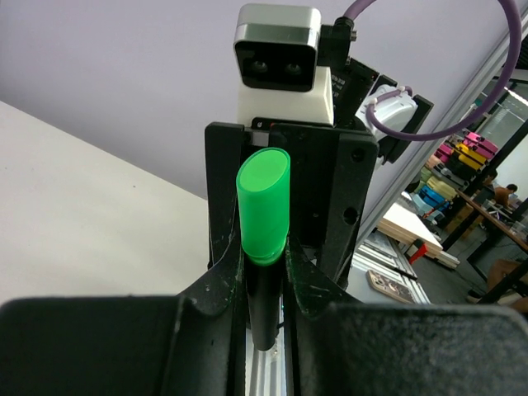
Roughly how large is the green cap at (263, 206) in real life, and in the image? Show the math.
True size ≈ 4.3 cm
Endpoints: (263, 149), (263, 265)
Size in pixels = 265 - 149 = 116 px
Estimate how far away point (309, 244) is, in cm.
19.1
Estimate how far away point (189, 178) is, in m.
0.854
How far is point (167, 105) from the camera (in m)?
0.774
